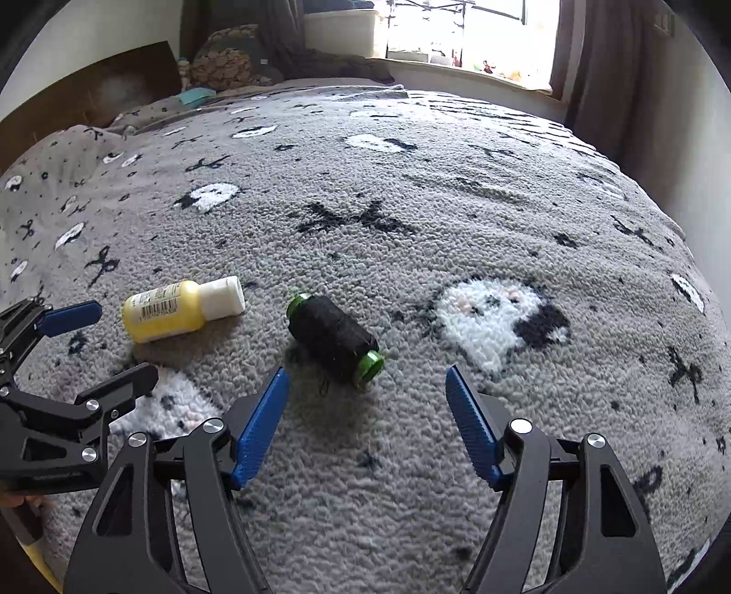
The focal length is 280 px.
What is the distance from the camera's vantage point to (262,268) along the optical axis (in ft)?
0.619

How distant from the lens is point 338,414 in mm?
126

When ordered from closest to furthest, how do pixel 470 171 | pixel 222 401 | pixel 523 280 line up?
1. pixel 222 401
2. pixel 523 280
3. pixel 470 171

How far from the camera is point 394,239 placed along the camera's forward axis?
8.19 inches

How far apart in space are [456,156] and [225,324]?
33.8cm

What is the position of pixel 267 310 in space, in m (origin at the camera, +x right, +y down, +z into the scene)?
(-0.060, 0.006, 0.165)

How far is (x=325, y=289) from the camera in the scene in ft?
0.576

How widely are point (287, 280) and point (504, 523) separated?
0.175 m

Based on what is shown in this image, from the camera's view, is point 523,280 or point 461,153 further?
point 461,153

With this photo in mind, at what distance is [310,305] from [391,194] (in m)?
0.161

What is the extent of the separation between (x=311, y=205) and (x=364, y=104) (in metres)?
0.470

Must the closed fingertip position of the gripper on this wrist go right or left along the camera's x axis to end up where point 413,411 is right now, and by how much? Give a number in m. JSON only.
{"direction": "right", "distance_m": 0.022}

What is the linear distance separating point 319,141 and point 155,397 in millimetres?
372

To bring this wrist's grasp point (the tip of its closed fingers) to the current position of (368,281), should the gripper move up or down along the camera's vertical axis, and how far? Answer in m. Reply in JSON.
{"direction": "up", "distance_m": 0.048}

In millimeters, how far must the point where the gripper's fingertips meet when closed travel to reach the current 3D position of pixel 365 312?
46

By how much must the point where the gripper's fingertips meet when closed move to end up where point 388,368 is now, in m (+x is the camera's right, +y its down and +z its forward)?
(0.011, -0.002, 0.013)

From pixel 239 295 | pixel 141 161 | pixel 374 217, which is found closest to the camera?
pixel 239 295

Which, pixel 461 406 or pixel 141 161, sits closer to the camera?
pixel 461 406

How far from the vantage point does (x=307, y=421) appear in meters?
0.123

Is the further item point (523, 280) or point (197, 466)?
point (523, 280)

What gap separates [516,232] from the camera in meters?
0.220

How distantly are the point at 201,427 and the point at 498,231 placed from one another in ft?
0.801

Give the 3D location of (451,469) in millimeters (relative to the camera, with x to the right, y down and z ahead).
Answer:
(39, 76, 106)

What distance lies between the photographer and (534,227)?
0.740 ft

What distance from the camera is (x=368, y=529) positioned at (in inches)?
3.52

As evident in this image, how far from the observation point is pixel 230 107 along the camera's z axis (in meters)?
0.681

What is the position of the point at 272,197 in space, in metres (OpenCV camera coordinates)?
(-0.090, -0.100, 0.252)
